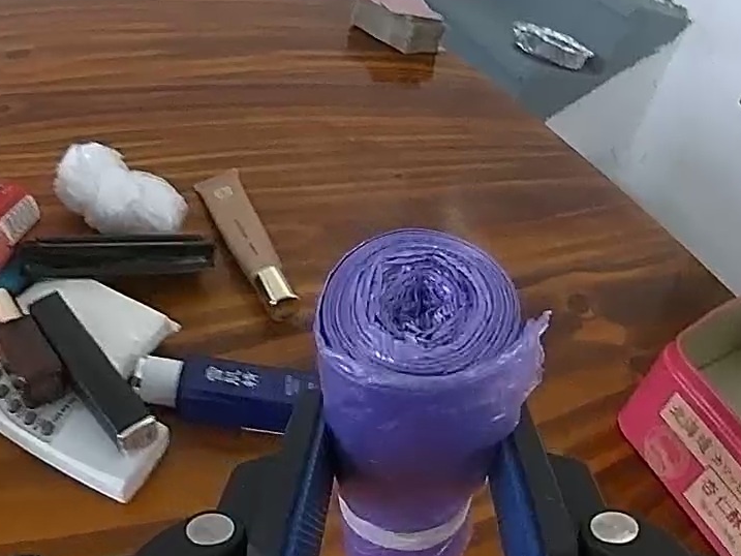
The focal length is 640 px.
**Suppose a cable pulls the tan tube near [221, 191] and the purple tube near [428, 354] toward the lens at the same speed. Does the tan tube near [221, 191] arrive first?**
no

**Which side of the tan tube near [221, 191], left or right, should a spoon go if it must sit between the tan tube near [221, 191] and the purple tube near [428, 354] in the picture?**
right

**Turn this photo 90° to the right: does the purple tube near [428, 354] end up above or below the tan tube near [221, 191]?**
below

